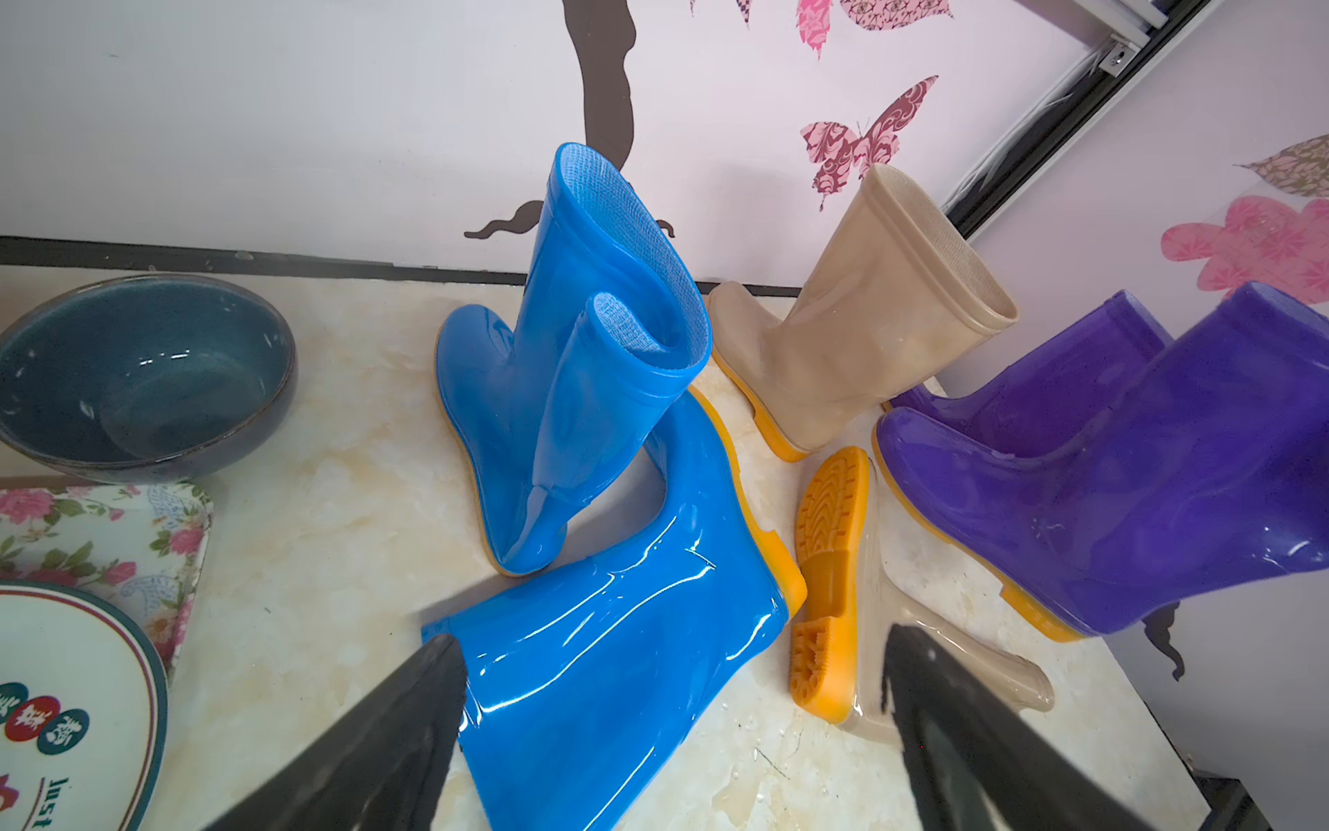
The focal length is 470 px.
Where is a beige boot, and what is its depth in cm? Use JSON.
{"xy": [902, 301], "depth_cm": 37.4}
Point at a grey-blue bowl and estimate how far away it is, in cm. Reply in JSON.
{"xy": [149, 365], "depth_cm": 32.4}
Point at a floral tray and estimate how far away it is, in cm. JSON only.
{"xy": [131, 526], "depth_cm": 29.3}
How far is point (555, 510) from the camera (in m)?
0.28
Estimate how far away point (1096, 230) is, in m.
0.63
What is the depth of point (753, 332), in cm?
56.0
